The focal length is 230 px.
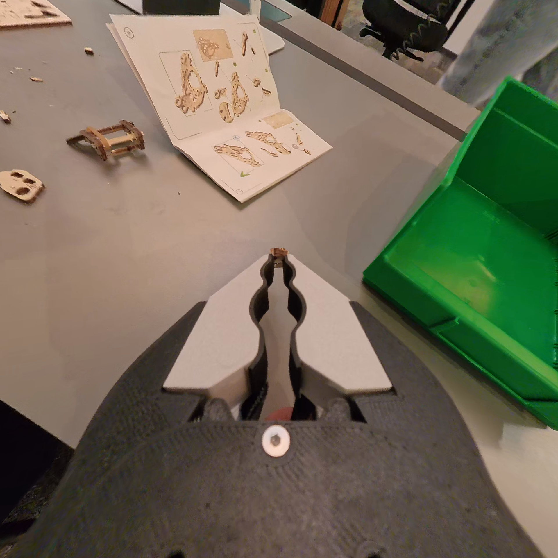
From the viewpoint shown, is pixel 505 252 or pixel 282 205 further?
pixel 505 252

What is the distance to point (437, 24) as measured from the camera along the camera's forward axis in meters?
1.33

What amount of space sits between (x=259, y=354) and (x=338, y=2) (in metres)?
2.81

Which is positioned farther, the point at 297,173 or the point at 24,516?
the point at 24,516

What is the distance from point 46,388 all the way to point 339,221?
245 mm

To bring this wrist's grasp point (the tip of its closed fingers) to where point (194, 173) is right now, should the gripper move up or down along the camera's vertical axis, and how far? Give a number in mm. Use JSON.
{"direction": "up", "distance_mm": 84}

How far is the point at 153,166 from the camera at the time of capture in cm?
21.1

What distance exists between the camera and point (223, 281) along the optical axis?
0.18 metres

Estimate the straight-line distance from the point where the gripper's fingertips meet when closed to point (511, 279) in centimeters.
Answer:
27.4

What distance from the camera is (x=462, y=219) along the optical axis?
0.29 metres

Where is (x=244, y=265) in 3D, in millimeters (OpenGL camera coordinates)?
(-28, 11, -188)

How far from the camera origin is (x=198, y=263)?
0.586 feet

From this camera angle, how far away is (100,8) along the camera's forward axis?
310 millimetres

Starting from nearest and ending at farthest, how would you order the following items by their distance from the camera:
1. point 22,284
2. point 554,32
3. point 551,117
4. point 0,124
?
1. point 22,284
2. point 0,124
3. point 551,117
4. point 554,32

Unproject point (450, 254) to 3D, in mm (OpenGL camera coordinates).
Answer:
(183, 26, -251)

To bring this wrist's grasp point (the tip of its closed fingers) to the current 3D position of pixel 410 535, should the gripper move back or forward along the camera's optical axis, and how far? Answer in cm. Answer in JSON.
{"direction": "back", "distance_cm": 11.4}

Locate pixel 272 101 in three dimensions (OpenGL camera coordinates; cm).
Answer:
(-0.9, 22.2, -29.2)

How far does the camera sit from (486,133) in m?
0.29

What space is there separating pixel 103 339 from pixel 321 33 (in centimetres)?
66.0

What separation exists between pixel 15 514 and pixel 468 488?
0.90 metres

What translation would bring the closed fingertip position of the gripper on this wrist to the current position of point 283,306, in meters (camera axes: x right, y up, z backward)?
(0.003, -0.036, -0.027)

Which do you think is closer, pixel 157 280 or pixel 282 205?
pixel 157 280

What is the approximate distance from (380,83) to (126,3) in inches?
16.26

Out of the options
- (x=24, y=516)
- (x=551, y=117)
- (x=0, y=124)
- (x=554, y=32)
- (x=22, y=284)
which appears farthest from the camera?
(x=554, y=32)

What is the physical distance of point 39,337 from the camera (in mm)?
133

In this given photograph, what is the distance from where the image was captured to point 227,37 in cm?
24.0

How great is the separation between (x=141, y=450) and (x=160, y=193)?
0.20 metres
